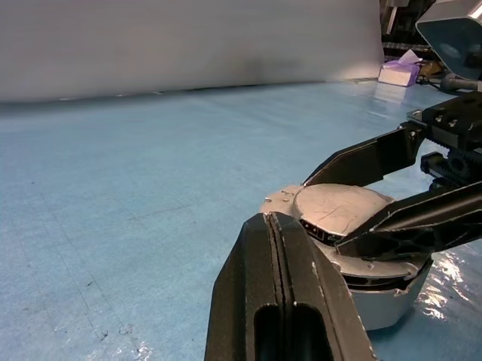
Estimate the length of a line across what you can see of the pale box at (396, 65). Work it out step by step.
Real size ~ 10.7 cm
Endpoints: (384, 63), (418, 71)
Apparent size = sqrt((418 - 384)**2 + (71 - 63)**2) = 35 px
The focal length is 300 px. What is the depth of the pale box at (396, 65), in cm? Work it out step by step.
Distance = focal length * real size / apparent size = 300 * 10.7 / 35 = 91.7 cm
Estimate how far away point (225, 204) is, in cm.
24.6
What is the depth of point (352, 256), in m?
0.13
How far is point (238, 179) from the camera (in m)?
0.29
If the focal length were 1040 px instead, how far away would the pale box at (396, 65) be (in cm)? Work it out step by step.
Distance = focal length * real size / apparent size = 1040 * 10.7 / 35 = 317.9 cm
